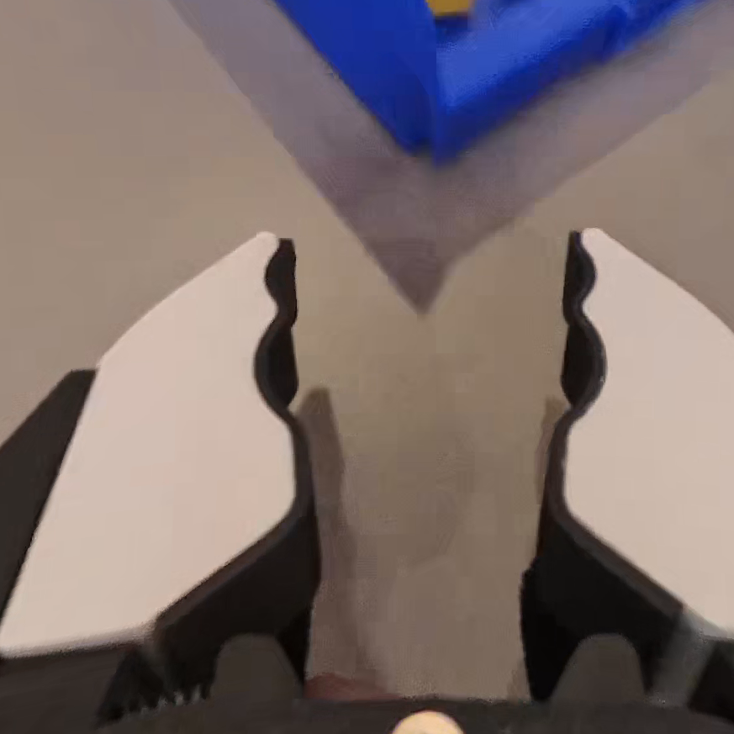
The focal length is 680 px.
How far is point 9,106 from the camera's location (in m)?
0.211

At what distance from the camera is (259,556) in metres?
0.072

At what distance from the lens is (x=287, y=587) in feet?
0.251

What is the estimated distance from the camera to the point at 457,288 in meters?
0.195

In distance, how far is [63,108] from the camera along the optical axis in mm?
210

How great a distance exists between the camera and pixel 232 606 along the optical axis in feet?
0.234

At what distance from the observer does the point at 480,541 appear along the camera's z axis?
0.179 metres
